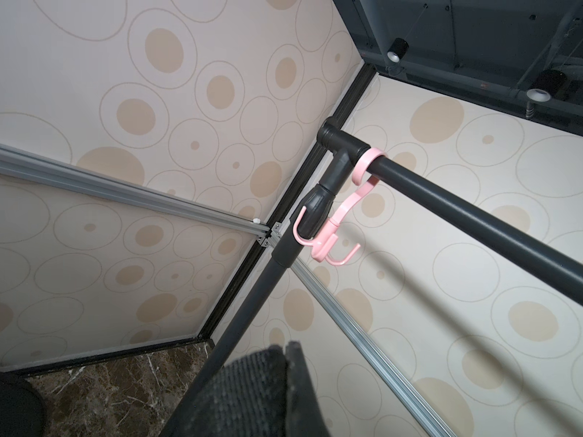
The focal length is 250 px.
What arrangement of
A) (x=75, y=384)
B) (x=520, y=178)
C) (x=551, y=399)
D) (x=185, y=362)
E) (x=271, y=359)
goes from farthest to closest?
(x=185, y=362)
(x=75, y=384)
(x=520, y=178)
(x=551, y=399)
(x=271, y=359)

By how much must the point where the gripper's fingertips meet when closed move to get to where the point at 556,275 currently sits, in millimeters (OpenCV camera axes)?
(157, -19, 52)

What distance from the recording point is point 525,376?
0.410 meters

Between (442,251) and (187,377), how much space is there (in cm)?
72.1

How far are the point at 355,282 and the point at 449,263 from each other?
0.654 feet

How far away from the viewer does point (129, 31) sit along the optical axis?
0.344 m

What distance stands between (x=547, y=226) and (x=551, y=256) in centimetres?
38.9

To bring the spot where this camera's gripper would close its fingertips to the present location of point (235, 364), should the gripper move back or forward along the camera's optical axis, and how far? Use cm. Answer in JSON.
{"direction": "back", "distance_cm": 2.3}

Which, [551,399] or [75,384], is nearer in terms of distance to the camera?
[551,399]

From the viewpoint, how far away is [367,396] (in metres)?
0.546

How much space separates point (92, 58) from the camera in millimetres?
335

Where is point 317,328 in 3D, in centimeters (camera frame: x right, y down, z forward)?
(6.7, 26.8, 64.2)

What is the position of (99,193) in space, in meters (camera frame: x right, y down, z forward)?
(-0.334, -0.041, 0.411)

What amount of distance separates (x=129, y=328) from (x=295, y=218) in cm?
66.9

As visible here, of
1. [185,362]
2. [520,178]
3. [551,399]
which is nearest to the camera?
[551,399]

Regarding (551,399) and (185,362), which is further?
(185,362)

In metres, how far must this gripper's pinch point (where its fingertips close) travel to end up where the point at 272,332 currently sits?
0.685

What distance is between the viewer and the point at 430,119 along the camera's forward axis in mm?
566

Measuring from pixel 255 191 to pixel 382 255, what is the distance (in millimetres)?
359

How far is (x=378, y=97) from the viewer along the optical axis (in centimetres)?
65.4

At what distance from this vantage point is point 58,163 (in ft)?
1.207

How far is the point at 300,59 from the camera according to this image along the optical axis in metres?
0.539

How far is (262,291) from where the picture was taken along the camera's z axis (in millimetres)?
278

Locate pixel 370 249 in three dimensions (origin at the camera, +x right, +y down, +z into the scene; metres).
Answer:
(0.189, 0.069, 0.595)

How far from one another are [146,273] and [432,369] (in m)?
0.660

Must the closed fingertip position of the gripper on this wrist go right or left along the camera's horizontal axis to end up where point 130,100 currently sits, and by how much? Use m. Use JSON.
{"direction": "left", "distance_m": 0.262}

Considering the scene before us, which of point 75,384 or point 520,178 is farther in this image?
point 75,384
